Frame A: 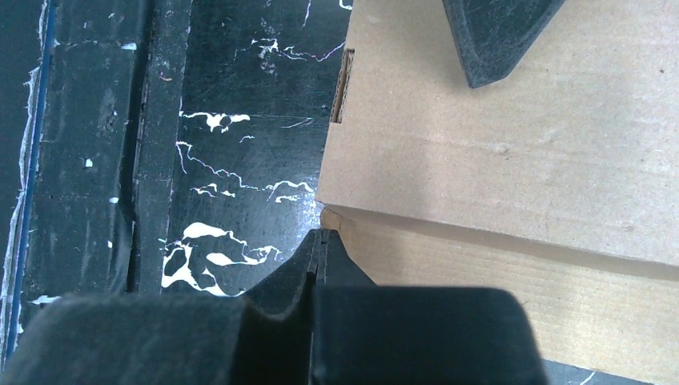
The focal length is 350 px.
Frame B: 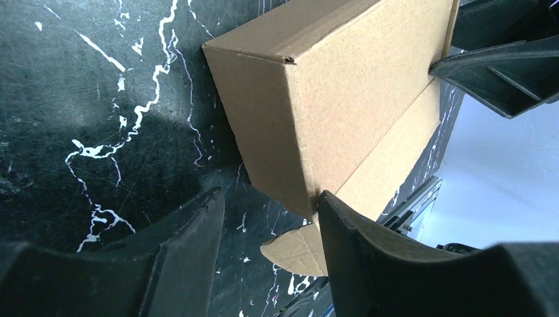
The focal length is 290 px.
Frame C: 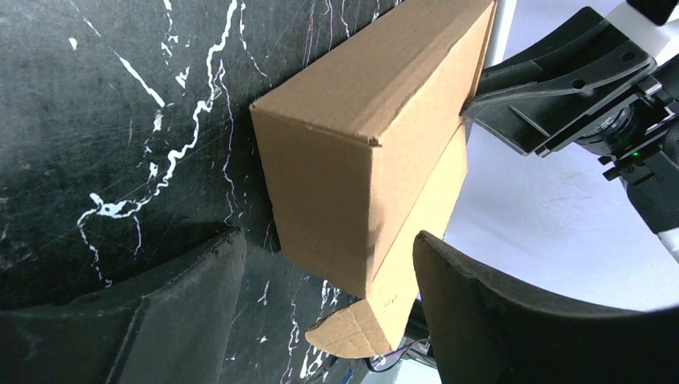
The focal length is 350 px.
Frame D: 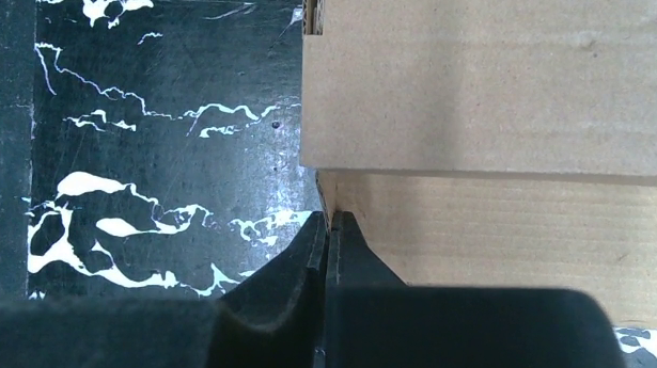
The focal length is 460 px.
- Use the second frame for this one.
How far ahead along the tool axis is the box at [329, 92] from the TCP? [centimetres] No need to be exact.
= 2
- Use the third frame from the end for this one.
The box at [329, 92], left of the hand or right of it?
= right
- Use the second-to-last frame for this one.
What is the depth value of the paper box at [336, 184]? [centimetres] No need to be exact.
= 13
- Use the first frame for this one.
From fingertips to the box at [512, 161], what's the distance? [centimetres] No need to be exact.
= 8
